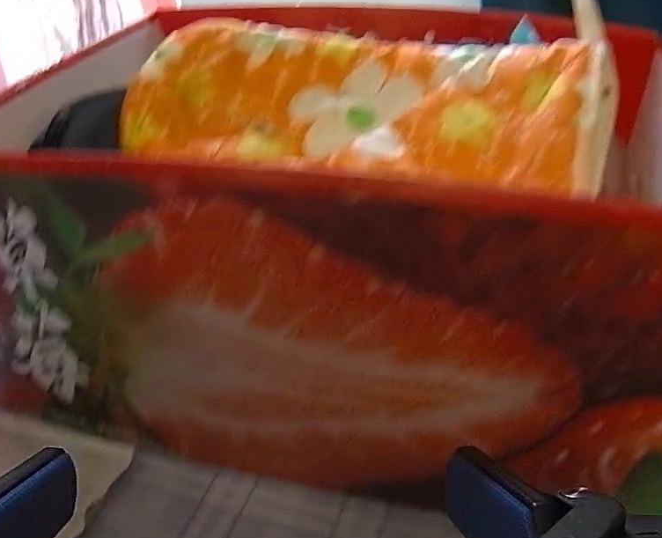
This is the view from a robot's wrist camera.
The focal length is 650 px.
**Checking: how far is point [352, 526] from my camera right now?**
about 22.3 centimeters

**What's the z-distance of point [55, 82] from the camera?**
about 29.7 centimeters

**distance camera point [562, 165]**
about 20.4 centimeters

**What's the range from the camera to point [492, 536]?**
about 10.7 centimeters

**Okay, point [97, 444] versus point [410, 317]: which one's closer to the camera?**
point [410, 317]

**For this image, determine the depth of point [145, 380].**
about 22.2 centimeters

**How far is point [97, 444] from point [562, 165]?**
about 20.8 centimeters

